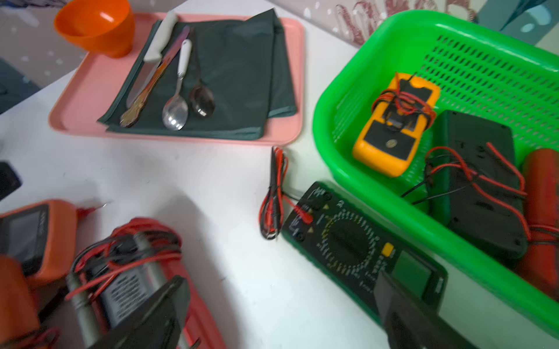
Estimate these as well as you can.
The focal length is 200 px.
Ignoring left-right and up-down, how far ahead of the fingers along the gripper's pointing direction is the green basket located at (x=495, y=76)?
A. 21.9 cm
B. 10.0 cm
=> A
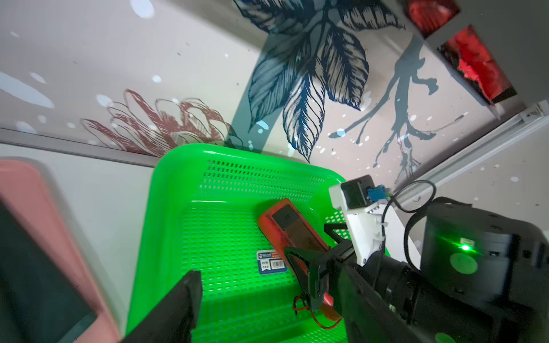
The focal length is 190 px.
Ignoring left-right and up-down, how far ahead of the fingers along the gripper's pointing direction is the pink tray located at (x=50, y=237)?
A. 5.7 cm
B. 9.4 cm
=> B
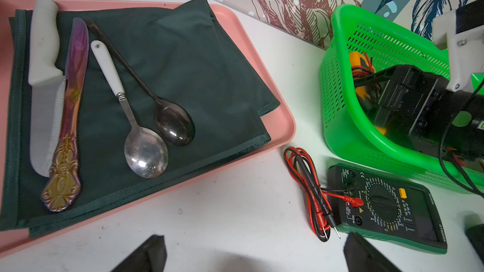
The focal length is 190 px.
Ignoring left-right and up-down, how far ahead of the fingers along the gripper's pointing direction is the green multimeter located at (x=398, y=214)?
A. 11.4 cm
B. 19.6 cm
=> A
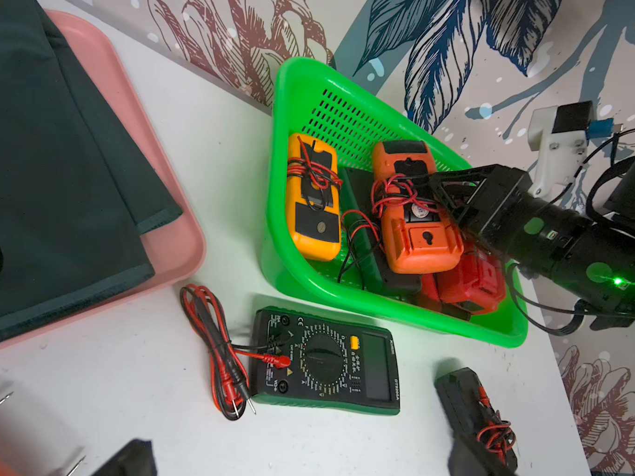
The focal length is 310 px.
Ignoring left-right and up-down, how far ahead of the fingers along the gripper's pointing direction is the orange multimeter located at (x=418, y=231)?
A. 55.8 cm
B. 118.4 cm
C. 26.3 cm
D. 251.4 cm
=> C
